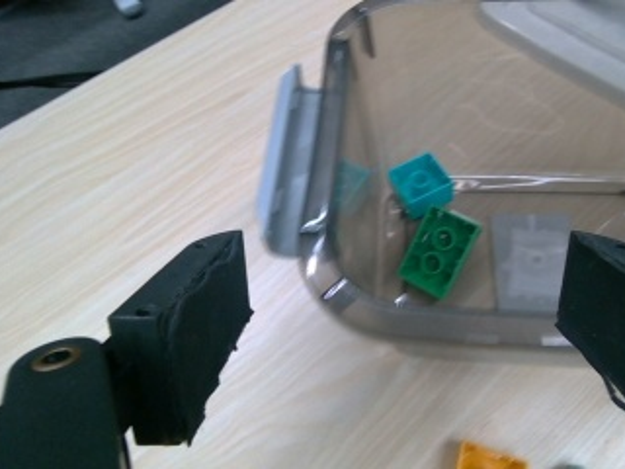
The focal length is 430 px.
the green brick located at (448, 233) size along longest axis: 5 centimetres
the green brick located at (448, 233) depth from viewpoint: 25 centimetres
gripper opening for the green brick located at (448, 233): 3 centimetres
